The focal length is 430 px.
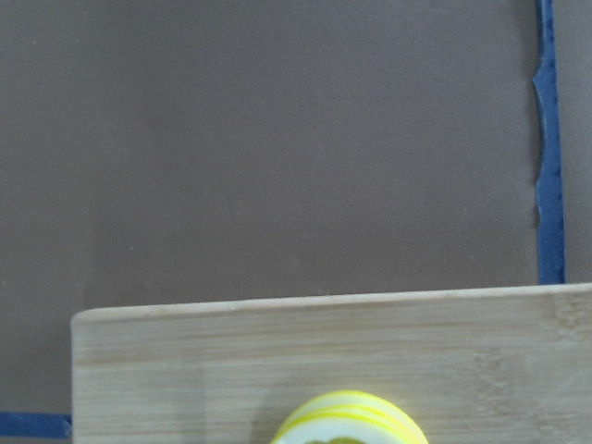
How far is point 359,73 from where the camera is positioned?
0.181 meters

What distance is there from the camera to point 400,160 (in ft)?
0.578

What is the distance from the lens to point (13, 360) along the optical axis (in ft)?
0.608

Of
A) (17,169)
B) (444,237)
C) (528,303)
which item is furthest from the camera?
(17,169)

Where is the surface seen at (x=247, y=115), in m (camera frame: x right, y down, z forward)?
(-0.021, -0.045, 0.184)

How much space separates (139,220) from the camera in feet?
0.607

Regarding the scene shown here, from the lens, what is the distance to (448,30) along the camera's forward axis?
0.178 m

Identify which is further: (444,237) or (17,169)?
(17,169)

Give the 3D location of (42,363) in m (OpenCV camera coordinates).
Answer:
(-0.110, 0.062, 0.184)

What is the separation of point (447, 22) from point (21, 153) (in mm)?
195

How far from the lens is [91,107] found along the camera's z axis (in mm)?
191

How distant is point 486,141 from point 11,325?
217 millimetres

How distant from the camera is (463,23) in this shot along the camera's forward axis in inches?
7.01

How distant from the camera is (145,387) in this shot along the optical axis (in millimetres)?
161

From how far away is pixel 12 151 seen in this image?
0.634 feet

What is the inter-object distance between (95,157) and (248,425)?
5.08 inches

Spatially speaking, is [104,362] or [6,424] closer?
[104,362]

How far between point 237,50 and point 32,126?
9.9 centimetres

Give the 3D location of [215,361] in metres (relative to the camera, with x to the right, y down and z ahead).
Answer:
(-0.030, 0.052, 0.159)

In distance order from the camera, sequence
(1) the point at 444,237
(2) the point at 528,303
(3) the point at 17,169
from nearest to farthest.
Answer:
(2) the point at 528,303 < (1) the point at 444,237 < (3) the point at 17,169

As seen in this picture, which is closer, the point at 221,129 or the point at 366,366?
the point at 366,366

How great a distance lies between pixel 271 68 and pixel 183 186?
0.208ft

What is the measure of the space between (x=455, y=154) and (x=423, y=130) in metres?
0.016
